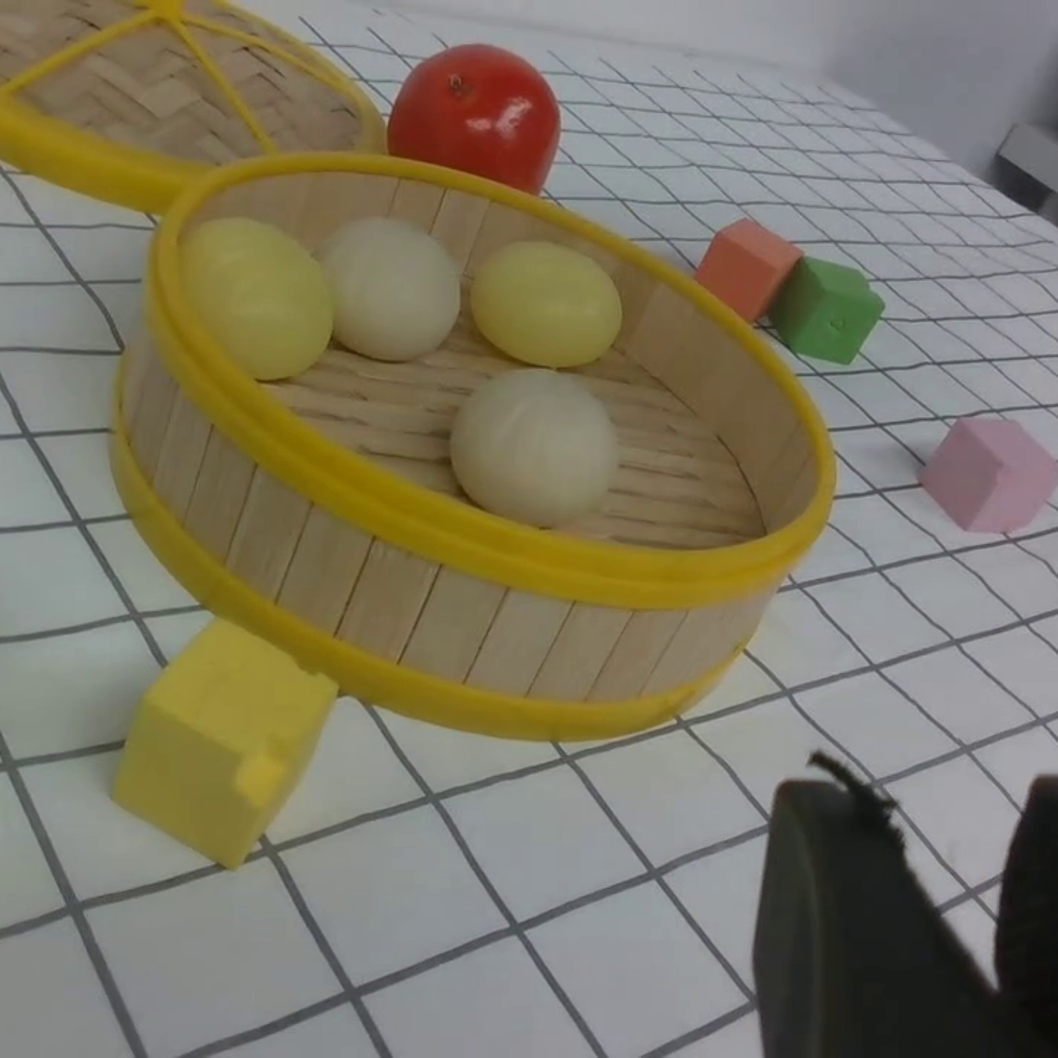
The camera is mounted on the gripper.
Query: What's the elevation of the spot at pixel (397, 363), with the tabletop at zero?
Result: about 1.1 inches
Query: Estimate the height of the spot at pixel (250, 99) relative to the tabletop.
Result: about 1.0 inches
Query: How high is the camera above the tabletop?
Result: about 9.5 inches
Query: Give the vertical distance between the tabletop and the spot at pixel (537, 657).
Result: about 1.2 inches
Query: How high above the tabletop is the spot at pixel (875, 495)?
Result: about 0.0 inches
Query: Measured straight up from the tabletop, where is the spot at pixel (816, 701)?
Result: about 0.0 inches
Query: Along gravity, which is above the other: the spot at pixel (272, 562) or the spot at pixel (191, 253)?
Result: the spot at pixel (191, 253)
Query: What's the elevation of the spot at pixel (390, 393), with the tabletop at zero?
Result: about 1.1 inches
